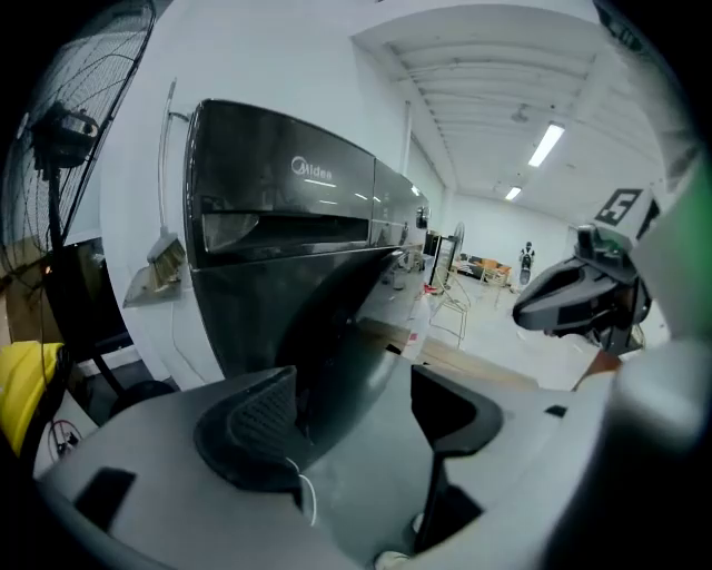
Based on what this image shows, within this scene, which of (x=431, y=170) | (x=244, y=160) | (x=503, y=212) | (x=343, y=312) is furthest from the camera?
(x=503, y=212)

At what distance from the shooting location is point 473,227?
4.84m

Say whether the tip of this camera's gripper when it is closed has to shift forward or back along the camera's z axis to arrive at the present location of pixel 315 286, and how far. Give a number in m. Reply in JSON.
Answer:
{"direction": "forward", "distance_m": 0.083}

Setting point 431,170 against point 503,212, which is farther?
point 503,212

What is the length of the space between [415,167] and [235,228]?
126.85 inches

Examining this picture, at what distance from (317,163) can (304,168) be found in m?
0.02

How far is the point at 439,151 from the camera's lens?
2.72 m

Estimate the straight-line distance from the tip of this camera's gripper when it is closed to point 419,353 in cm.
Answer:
129.3

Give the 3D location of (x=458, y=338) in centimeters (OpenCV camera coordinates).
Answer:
(120.3, 63.6, 172.8)

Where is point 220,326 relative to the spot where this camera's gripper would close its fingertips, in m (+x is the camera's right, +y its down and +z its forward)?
(-0.126, -0.017, 0.011)

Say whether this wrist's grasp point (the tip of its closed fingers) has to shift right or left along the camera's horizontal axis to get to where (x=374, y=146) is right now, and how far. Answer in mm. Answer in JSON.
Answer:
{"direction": "right", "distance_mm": 162}

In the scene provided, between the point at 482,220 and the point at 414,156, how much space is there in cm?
399.2

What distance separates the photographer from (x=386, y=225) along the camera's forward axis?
0.27 meters

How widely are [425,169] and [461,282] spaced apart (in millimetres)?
2983

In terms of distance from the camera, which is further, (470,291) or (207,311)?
(470,291)

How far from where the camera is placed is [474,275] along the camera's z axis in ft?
15.44

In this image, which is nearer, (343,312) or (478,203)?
(343,312)

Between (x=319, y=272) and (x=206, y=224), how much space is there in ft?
0.40

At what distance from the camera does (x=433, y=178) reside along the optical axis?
3.38 m

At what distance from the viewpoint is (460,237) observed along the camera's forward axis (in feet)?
9.84

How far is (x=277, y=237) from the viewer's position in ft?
0.46

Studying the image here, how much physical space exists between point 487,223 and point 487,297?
116.86 inches

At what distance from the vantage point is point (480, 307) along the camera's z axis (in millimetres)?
2679

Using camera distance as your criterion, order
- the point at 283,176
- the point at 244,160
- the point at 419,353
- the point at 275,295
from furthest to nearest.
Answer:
the point at 419,353 > the point at 275,295 > the point at 283,176 > the point at 244,160

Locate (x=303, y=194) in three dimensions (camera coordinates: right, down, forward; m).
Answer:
(-0.050, -0.086, 0.144)

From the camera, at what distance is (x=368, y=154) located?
192 mm

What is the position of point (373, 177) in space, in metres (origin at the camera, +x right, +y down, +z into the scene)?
(0.025, -0.151, 0.212)
